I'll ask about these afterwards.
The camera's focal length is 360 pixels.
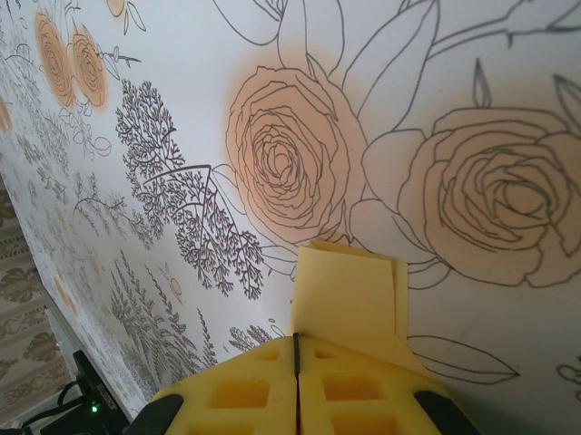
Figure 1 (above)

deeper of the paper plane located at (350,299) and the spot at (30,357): the spot at (30,357)
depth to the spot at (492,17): 1.7 inches
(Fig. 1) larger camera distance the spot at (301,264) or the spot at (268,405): the spot at (301,264)
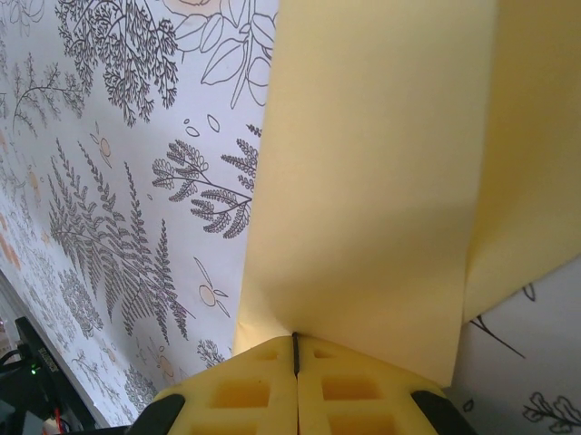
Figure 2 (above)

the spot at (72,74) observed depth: 5.6 inches
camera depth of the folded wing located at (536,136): 1.9 inches
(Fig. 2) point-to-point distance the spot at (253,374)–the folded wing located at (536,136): 2.5 inches
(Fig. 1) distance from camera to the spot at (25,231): 18.2 inches
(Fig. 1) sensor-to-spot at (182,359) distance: 6.7 inches
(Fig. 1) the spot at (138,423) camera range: 2.2 inches
